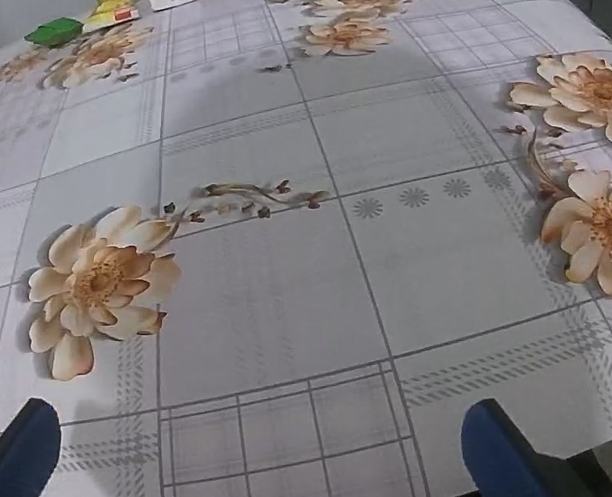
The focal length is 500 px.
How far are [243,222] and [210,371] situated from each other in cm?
8.6

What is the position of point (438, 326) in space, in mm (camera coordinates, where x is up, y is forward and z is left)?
(-32, 204, -56)

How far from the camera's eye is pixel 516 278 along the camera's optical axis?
212 millimetres

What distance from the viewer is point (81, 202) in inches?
11.61

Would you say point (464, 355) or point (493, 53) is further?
point (493, 53)

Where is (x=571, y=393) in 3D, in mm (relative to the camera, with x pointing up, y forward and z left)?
(-56, 174, -108)

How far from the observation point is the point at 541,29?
349 mm

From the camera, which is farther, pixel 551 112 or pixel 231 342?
pixel 551 112

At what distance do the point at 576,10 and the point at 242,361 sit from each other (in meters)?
0.42

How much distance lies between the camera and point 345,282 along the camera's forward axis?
0.23 m

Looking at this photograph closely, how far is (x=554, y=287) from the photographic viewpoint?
20.6 centimetres

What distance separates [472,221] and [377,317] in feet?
0.24

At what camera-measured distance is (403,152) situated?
0.905 ft

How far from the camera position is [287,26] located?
40.8cm

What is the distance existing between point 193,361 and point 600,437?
175 mm

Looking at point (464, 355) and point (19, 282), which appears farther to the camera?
point (19, 282)

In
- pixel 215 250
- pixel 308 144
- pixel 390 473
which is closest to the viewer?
pixel 390 473

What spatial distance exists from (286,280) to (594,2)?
1.25 metres

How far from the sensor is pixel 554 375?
0.591 ft

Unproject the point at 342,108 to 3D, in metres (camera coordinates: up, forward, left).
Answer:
(0.091, 0.313, -0.025)

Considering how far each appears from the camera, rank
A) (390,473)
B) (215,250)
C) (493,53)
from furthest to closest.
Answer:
(493,53), (215,250), (390,473)

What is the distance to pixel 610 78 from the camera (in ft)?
0.97

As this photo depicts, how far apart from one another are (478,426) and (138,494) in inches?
5.55
